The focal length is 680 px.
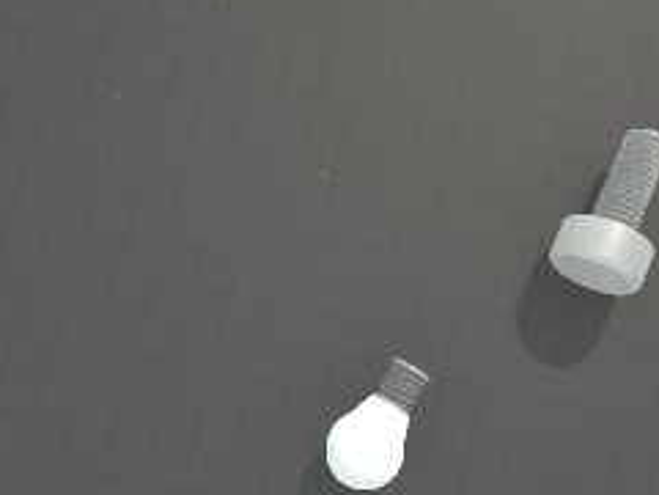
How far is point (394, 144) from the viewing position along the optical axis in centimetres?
30.0

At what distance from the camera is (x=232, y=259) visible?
11.29 inches

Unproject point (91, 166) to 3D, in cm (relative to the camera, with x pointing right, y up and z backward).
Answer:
(-9.8, 3.3, -29.4)

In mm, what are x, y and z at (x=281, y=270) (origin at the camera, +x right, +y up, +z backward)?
(-19, -10, -286)

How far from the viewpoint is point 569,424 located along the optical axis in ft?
0.904

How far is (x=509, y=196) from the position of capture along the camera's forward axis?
29.6 centimetres

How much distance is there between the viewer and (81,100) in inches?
11.81

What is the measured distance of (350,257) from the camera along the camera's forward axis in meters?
0.288

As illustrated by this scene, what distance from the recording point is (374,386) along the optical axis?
0.277m

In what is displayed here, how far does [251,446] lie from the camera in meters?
0.271
